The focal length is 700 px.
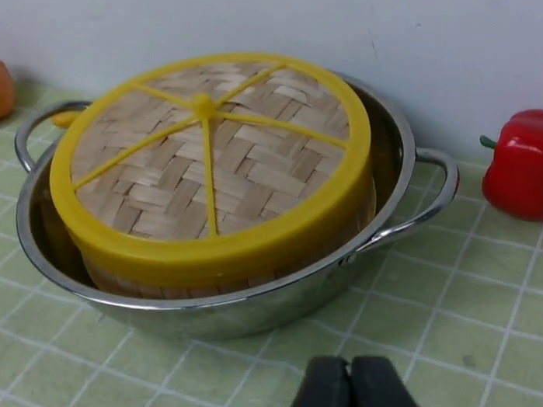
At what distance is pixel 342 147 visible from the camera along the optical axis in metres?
0.48

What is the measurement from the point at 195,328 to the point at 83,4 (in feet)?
1.25

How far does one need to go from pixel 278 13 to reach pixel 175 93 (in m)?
0.11

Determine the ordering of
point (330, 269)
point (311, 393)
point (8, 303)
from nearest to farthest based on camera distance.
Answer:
1. point (311, 393)
2. point (330, 269)
3. point (8, 303)

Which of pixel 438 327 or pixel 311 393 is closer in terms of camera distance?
pixel 311 393

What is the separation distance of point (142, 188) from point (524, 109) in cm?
28.9

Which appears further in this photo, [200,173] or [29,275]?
[29,275]

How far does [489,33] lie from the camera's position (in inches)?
19.71

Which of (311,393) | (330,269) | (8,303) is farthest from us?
(8,303)

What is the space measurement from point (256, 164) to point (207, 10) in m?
0.20

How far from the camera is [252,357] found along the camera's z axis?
18.21 inches

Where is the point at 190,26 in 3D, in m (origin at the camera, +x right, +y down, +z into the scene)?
(-0.070, -0.155, 0.628)

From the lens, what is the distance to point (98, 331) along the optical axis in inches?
20.21

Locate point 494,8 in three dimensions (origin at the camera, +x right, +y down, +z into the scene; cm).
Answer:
(15.5, -13.6, 48.7)

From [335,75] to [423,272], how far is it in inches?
7.37

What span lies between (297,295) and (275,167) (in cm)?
8.8

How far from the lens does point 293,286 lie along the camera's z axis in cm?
41.2

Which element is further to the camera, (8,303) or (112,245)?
(8,303)

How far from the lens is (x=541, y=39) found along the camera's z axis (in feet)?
1.59

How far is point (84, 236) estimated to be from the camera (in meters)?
0.45

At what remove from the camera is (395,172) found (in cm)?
49.0

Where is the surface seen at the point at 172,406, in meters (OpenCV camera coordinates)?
(-0.062, 0.127, 0.445)

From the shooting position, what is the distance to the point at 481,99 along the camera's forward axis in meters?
0.54
